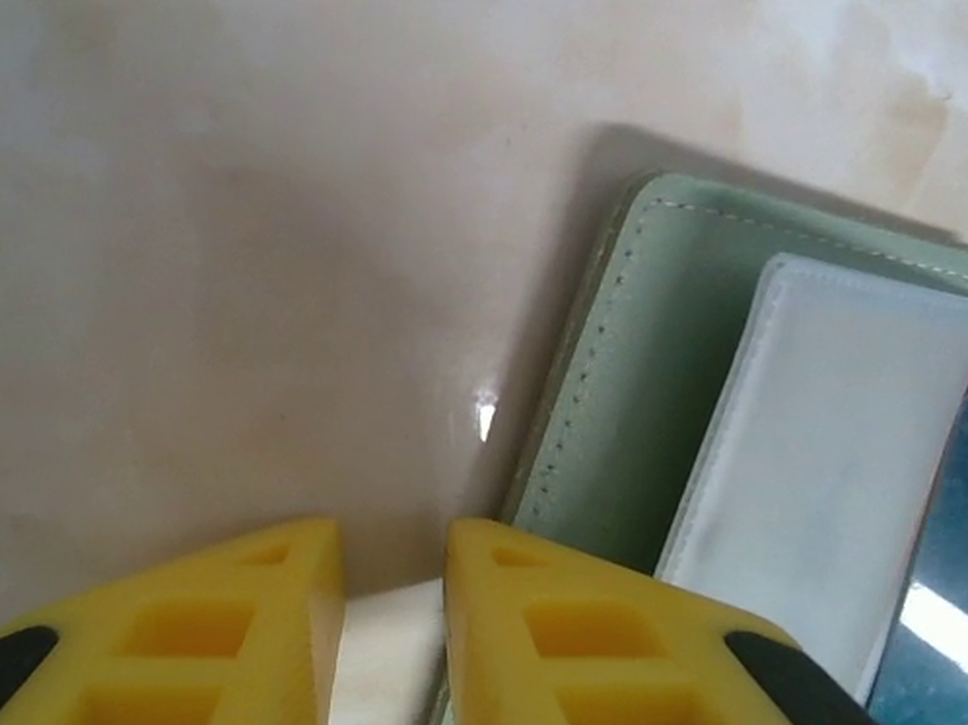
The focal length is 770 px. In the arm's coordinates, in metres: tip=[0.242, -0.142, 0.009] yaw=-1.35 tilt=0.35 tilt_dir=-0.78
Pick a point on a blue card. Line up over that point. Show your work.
Blue card: at (949, 675)
Going straight down, the gripper lands at: (391, 550)
Offset right in the picture ≈ 0.088 m
Offset up in the picture ≈ -0.033 m
Picture right, in the arm's axes = (cos(yaw), sin(yaw)) = (cos(-1.35), sin(-1.35)) = (0.219, -0.976)
Picture up, in the arm's axes = (-sin(yaw), cos(yaw)) = (0.976, 0.219)
Move = offset right × picture right + offset up × picture up = 0.088 × (0.219, -0.976) + (-0.033) × (0.976, 0.219) = (-0.013, -0.093) m
Goal = tip + move = (0.242, -0.142) + (-0.013, -0.093) = (0.229, -0.235) m
Length of the move = √((-0.013)² + (-0.093)²) = 0.094 m
Already lined up (within 0.02 m)? 0.094 ≥ 0.02, so no
